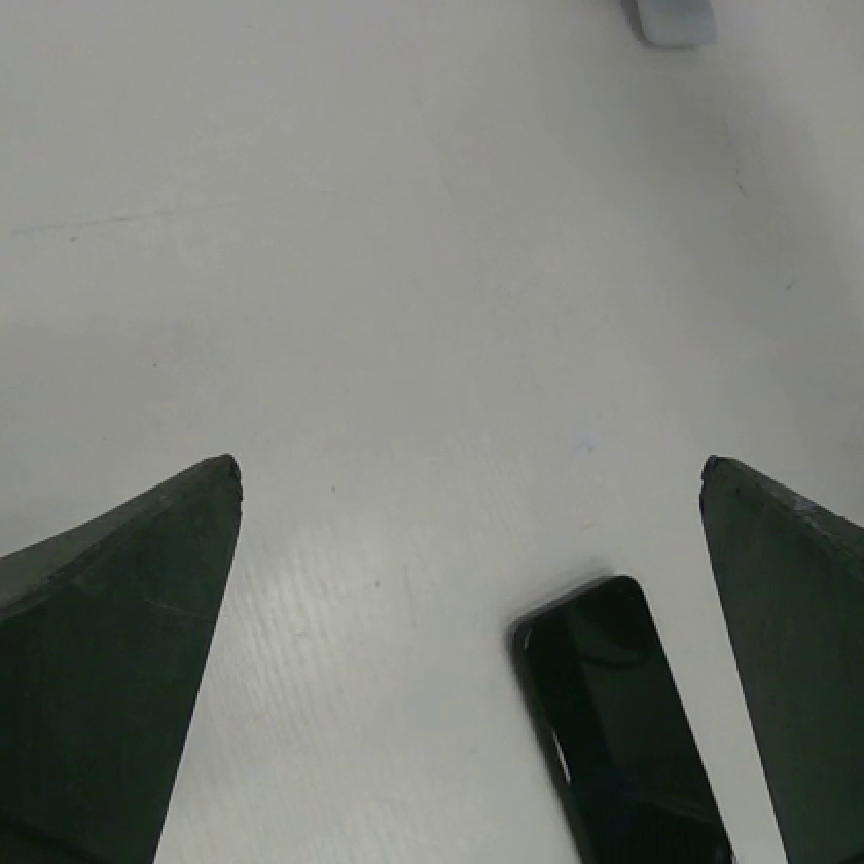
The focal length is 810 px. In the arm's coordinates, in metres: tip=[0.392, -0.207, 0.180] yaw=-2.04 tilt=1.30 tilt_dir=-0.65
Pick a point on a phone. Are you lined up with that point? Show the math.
Phone: at (589, 657)
Going straight down, the gripper lands at: (228, 573)
Offset right in the image ≈ 0.150 m
Offset up in the image ≈ -0.025 m
Image right, in the arm's axes = (cos(yaw), sin(yaw)) = (cos(-2.04), sin(-2.04)) = (-0.452, -0.892)
Image up, in the arm's axes = (-sin(yaw), cos(yaw)) = (0.892, -0.452)
Move = offset right · image right + offset up · image up = 0.150 · (-0.452, -0.892) + (-0.025) · (0.892, -0.452) = (-0.090, -0.122) m
Target = tip + move = (0.392, -0.207) + (-0.090, -0.122) = (0.302, -0.329) m
Length of the move = √((-0.090)² + (-0.122)²) = 0.152 m
Lined up (within 0.02 m)? 0.152 ≥ 0.02, so no
